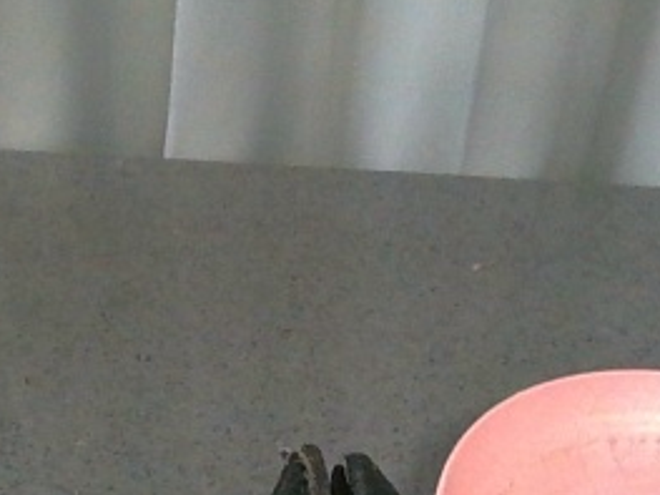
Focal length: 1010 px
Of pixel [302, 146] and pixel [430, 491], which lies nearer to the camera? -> pixel [430, 491]
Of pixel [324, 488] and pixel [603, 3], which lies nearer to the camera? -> pixel [324, 488]
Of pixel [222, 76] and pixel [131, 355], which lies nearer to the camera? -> pixel [131, 355]
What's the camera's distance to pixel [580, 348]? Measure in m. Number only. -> 0.545
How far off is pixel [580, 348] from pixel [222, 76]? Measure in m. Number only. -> 0.293
